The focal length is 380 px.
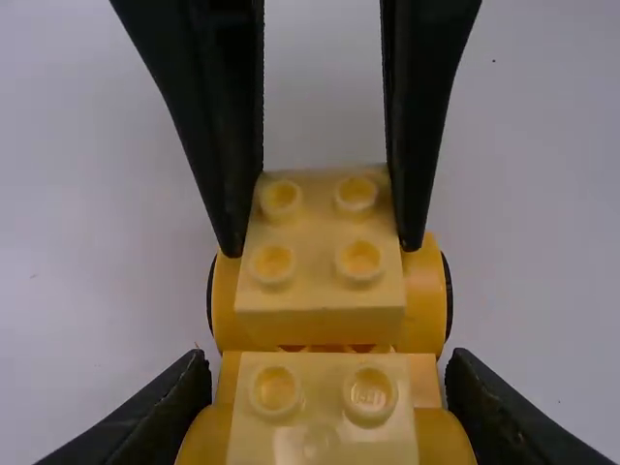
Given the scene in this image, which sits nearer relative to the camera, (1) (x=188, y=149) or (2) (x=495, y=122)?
(1) (x=188, y=149)

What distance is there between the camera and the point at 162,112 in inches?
7.00

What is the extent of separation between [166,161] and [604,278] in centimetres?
16.8

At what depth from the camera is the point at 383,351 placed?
8.0cm

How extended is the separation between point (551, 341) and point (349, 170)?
0.081 m

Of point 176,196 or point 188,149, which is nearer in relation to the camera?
point 188,149

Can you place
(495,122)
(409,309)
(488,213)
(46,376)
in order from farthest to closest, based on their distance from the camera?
1. (495,122)
2. (488,213)
3. (46,376)
4. (409,309)

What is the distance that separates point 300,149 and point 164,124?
0.066 meters

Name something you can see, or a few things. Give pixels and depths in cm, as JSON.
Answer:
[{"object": "pale yellow studded block", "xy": [322, 426], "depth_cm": 6.2}]

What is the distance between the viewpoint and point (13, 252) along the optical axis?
0.134m

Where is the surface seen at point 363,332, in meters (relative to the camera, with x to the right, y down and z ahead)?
(0.009, 0.019, 0.075)

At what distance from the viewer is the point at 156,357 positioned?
0.111 metres

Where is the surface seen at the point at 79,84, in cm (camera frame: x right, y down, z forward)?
(-12.3, -7.8, 19.4)

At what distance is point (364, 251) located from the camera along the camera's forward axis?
7.5cm

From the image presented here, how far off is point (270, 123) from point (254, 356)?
12.5 cm

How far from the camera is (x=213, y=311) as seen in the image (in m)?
0.087

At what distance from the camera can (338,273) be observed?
0.072m

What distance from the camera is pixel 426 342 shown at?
0.086 meters
